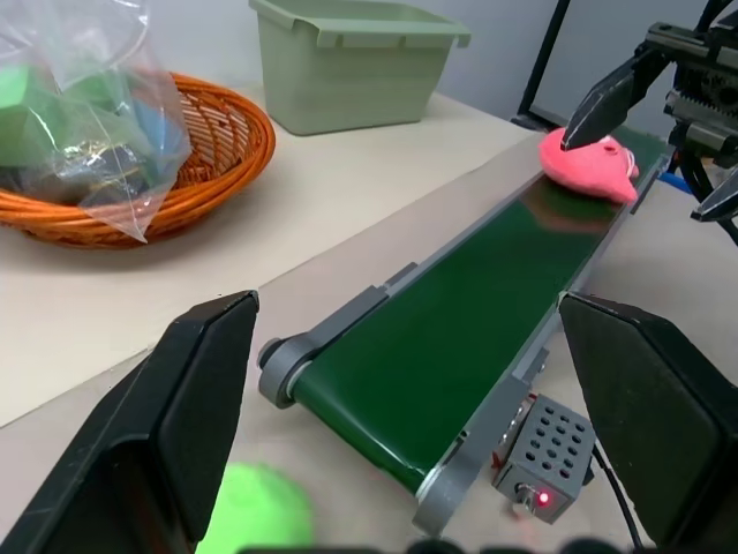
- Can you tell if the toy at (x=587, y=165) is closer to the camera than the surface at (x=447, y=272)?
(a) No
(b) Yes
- a
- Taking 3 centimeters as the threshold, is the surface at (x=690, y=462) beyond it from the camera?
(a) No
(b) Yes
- b
